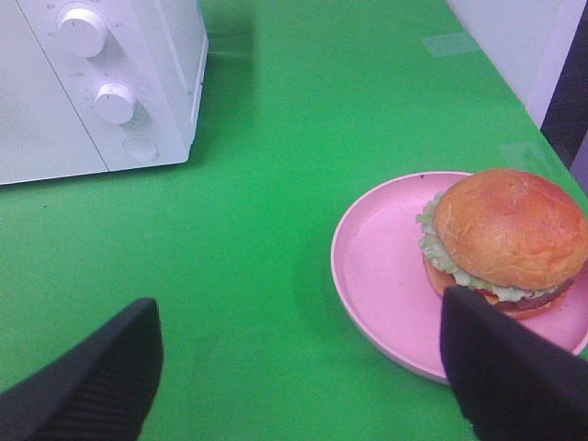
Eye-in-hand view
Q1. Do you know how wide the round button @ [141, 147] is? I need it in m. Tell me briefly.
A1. The round button @ [141, 147] is approximately 0.034 m in width.

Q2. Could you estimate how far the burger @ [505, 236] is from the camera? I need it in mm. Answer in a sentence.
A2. From where the picture was taken, the burger @ [505, 236] is about 302 mm away.

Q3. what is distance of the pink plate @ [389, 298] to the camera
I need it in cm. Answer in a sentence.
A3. Looking through the camera, the pink plate @ [389, 298] is about 39.4 cm away.

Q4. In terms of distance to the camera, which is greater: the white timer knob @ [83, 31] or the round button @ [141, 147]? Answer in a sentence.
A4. Between the white timer knob @ [83, 31] and the round button @ [141, 147], the object deeper in the scene is the round button.

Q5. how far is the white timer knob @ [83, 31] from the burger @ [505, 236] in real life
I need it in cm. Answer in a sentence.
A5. From the burger @ [505, 236] to the white timer knob @ [83, 31] it is 36.5 cm.

